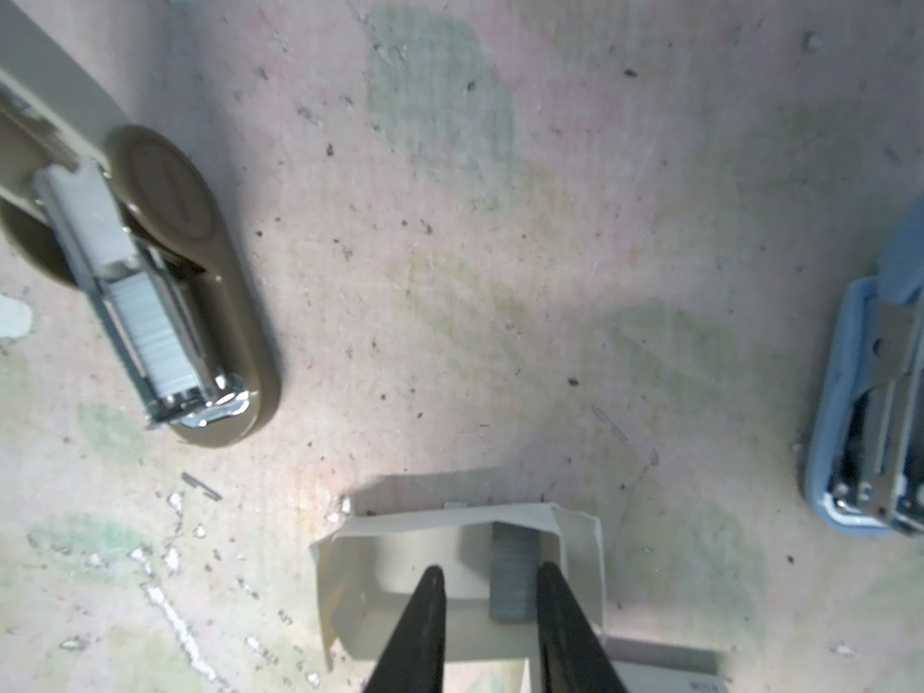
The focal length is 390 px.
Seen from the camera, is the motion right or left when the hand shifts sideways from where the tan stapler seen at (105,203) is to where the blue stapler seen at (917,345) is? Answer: Right
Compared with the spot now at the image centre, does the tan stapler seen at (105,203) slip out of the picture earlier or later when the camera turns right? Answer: Earlier
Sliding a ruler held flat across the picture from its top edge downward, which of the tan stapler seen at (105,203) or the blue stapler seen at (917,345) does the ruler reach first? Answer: The tan stapler
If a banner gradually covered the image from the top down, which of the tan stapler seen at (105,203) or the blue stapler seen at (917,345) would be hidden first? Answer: The tan stapler
